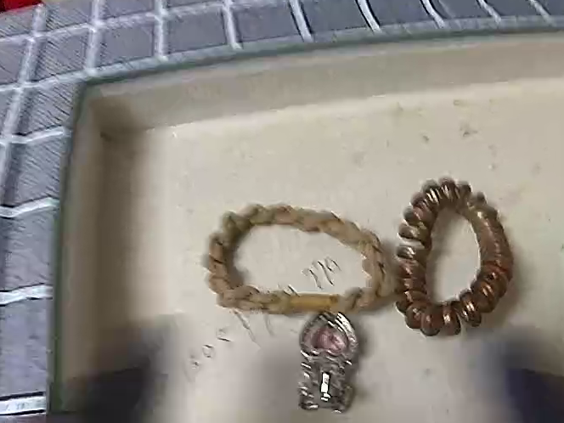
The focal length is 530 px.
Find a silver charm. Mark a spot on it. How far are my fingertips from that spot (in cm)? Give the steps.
Where the fingertips would meet: at (322, 325), depth ≈ 13.1 cm
Silver charm: at (329, 345), depth ≈ 15.5 cm
Forward = object depth - fingertip depth = 15.5 - 13.1 = 2.4 cm
Right of the fingertips ≈ 0.2 cm
Down from the fingertips ≈ 1.3 cm
Straight-line distance = √(forward² + right² + down²) = √(2.4² + 0.2² + 1.3²) = 2.7 cm
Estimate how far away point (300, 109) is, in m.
0.227
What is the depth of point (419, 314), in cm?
15.9
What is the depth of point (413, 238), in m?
0.172
